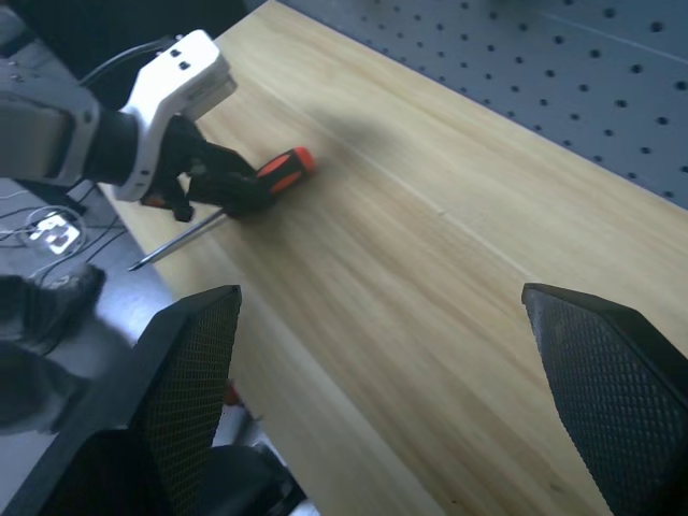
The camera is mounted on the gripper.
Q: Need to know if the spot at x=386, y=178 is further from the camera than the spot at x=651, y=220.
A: yes
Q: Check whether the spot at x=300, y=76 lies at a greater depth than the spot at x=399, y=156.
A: yes
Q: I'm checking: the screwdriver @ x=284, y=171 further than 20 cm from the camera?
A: yes
